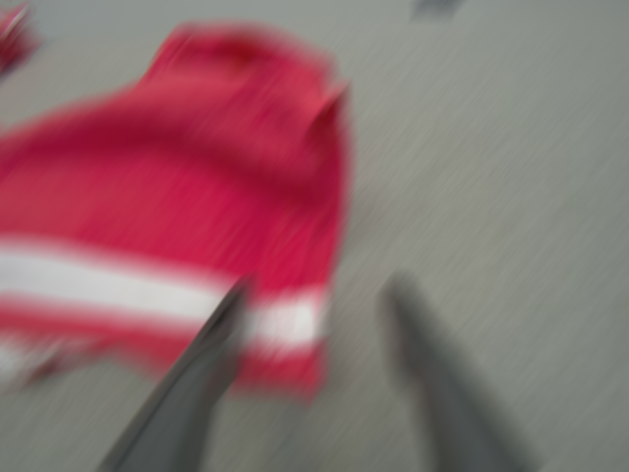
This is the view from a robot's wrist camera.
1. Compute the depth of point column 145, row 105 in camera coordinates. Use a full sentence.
Relative to the camera, point column 145, row 105 sits at a depth of 5 inches.
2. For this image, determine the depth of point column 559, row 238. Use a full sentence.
In this image, the depth of point column 559, row 238 is roughly 5 inches.
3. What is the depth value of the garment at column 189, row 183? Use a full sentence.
Relative to the camera, the garment at column 189, row 183 sits at a depth of 5 inches.
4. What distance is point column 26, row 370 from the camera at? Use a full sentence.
The estimated depth of point column 26, row 370 from the camera is 5 inches.
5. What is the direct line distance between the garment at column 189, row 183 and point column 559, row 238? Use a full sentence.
From the garment at column 189, row 183 to point column 559, row 238 it is 6 inches.
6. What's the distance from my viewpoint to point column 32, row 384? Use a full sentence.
In camera coordinates, point column 32, row 384 has a depth of 5 inches.
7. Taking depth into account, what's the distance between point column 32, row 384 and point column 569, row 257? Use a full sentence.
As the crow flies, point column 32, row 384 to point column 569, row 257 is 9 inches.
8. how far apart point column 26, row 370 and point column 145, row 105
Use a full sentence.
The vector from point column 26, row 370 to point column 145, row 105 has a length of 5 inches.
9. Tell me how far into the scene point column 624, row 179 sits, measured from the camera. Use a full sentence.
Measured from the camera, point column 624, row 179 is 6 inches away.
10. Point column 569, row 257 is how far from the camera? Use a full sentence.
The distance between the lens and point column 569, row 257 is 5 inches.
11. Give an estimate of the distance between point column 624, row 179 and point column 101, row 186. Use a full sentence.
The Euclidean distance from point column 624, row 179 to point column 101, row 186 measures 9 inches.
